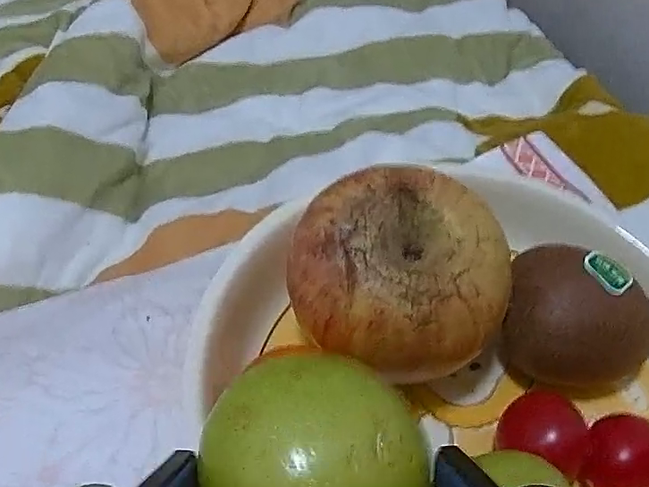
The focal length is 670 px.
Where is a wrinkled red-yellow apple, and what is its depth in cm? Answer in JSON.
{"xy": [400, 276], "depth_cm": 19.7}
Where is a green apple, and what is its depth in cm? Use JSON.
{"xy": [315, 464], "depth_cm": 12.8}
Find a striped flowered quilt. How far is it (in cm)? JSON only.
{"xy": [105, 65], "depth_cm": 58.6}
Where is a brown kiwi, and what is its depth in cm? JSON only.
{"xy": [578, 316], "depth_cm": 21.8}
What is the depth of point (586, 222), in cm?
26.1
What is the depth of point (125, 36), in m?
0.613
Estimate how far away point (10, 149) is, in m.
0.494
